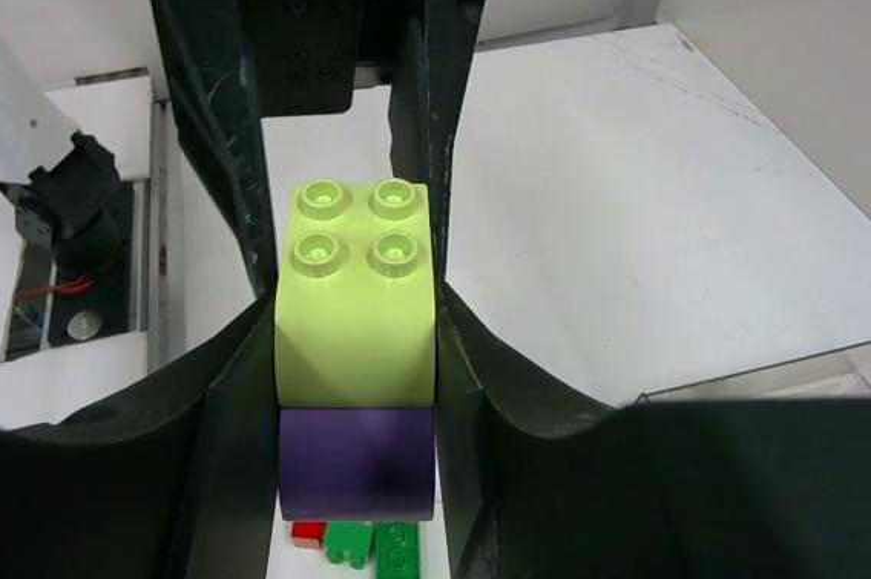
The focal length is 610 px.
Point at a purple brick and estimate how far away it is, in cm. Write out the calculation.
Position in the image: (358, 460)
Endpoints: (357, 409), (357, 520)
Size in pixels = 520 − 409 = 111 px
Physical size ≈ 2.4 cm
Distance from the camera = focal length × physical size ÷ size in pixels = 610 × 2.4 ÷ 111 = 13.2 cm
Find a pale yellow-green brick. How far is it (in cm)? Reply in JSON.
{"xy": [354, 291], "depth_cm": 12.2}
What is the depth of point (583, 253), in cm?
60.0
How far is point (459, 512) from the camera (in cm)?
8.9
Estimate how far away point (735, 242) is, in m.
0.602
